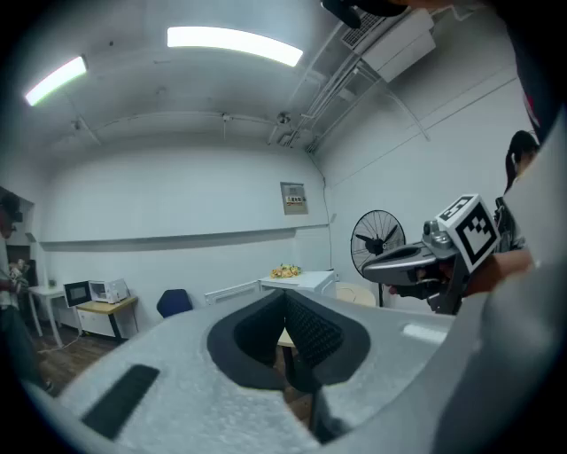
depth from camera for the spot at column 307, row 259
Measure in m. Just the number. 2.10
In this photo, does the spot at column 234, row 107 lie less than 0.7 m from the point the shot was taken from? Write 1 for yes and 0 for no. 0
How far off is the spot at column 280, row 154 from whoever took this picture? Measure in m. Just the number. 2.25
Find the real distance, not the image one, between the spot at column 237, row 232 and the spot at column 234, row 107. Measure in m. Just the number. 1.82
